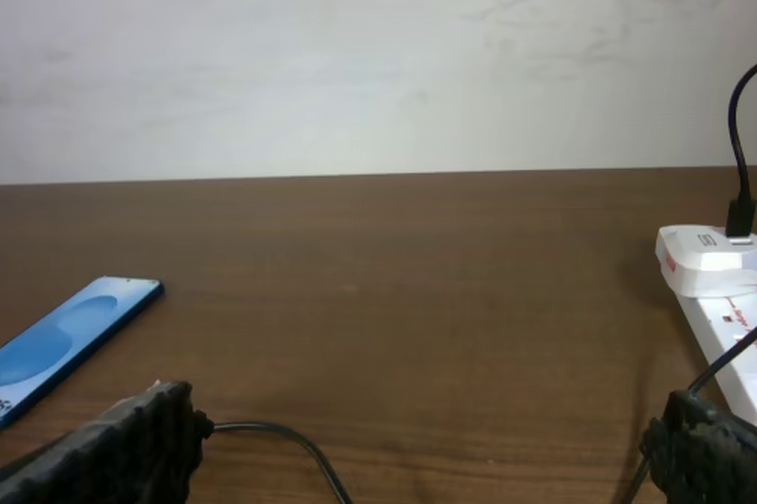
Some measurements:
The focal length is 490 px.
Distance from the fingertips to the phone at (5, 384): 39 cm.
